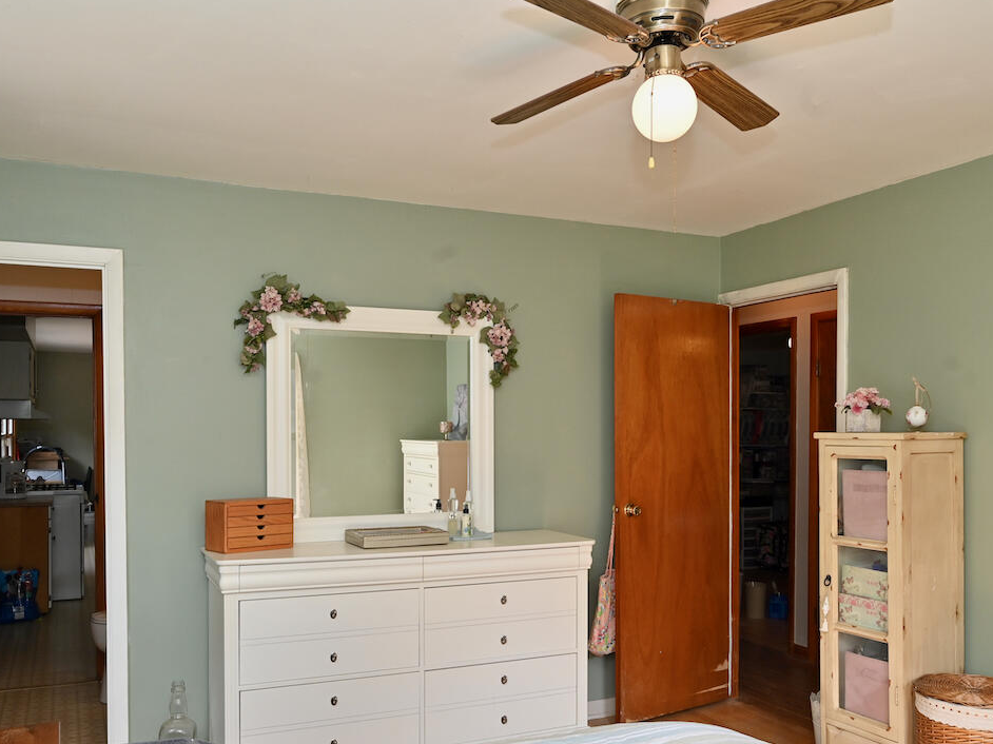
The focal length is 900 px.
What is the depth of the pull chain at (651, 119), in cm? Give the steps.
Edges: (651, 79), (651, 169)
True size ≈ 20.5 cm
Size in the image = 169 − 79 = 90 px
Depth = focal length × true size / size in the image = 900 × 20.5 / 90 = 205.0 cm
